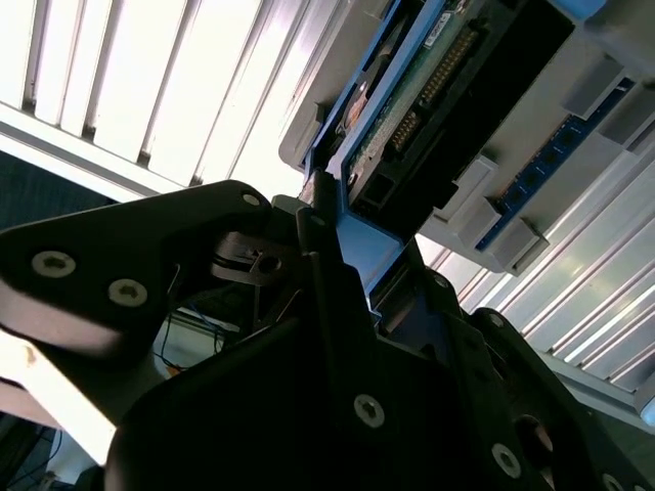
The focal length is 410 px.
Does the spot at pixel (x=471, y=410) sit beyond the 3.2 cm mark from the camera? Answer yes or no.

Yes

Depth-wise, which is further back, the spot at pixel (x=158, y=260) or the spot at pixel (x=144, y=133)?

That would be the spot at pixel (x=144, y=133).

Find the depth of the spot at pixel (x=212, y=53).

Close to 25.4 cm.

Could you work out the distance between the spot at pixel (x=158, y=260) and the spot at pixel (x=471, y=410)?

They're about 6.8 cm apart.

Need depth of the spot at pixel (x=289, y=48) from the camera.

It's 25.2 cm away.

Tell me the distance from the viewpoint to the spot at pixel (x=132, y=123).

27.8 cm or so.

Is the gap between the camera and the spot at pixel (x=82, y=105) smaller than 20 cm? Answer yes or no.

No

Measure the straight-line distance from the spot at pixel (x=212, y=53) to the spot at pixel (x=289, y=48).

About 4.9 cm, straight-line.

